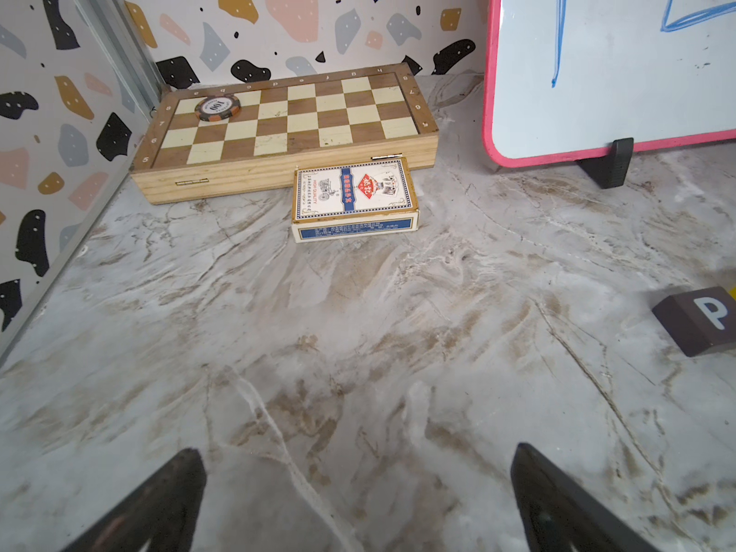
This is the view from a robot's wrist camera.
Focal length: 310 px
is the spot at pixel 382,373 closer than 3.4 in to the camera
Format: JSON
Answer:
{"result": false}
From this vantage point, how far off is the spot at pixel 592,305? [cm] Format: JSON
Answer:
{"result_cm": 18.8}
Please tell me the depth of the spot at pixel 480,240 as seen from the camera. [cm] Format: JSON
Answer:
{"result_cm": 21.9}
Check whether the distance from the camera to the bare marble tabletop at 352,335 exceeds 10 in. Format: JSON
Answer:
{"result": false}
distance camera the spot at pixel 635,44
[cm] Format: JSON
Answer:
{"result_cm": 21.0}
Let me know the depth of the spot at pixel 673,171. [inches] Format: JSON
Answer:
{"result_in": 9.8}
